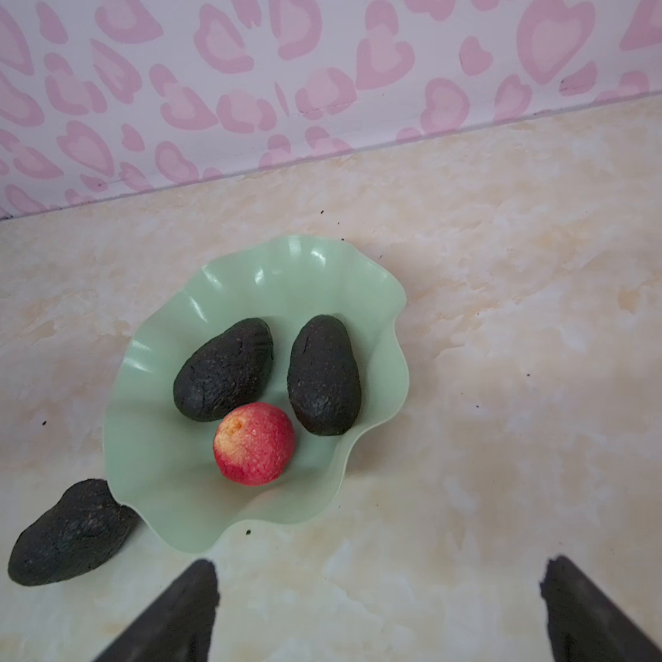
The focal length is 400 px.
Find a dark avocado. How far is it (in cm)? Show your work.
Position in the image: (79, 534)
Endpoints: (43, 513), (94, 568)
Size in the image = √((94 - 43)² + (568 - 513)²) = 75 px
Actual size ≈ 5.0 cm
Distance = focal length · actual size / size in the image = 400 · 5.0 / 75 = 26.7 cm
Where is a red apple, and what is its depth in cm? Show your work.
Position in the image: (256, 440)
Endpoints: (214, 454), (293, 434)
Size in the image = √((293 - 214)² + (454 - 434)²) = 81 px
Actual size ≈ 5.2 cm
Distance = focal length · actual size / size in the image = 400 · 5.2 / 81 = 25.7 cm
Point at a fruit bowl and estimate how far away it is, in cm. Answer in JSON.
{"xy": [287, 281], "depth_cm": 34.1}
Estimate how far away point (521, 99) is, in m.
0.456
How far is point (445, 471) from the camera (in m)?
0.267
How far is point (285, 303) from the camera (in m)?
0.348
